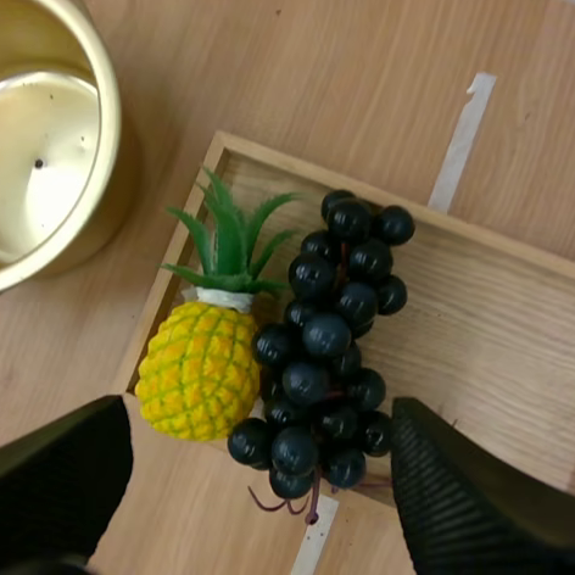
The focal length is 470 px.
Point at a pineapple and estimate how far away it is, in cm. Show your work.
Pixel: (197, 385)
Endpoints: (190, 438), (235, 205)
Size in the image = sqrt((235 - 190)**2 + (438 - 205)**2) = 237 px
Real size ~ 11.0 cm
Distance = focal length * real size / size in the image = 470 * 11.0 / 237 = 21.8 cm
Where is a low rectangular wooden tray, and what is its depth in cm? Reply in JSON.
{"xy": [531, 349], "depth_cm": 25.3}
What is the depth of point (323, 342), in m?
0.202
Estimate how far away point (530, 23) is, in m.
0.272
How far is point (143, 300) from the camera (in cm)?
28.3
